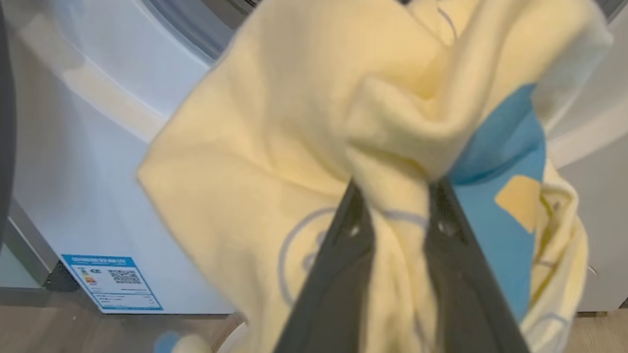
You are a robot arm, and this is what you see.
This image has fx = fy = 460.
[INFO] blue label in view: yep
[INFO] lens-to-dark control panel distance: not in view
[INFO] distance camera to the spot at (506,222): 0.10 m
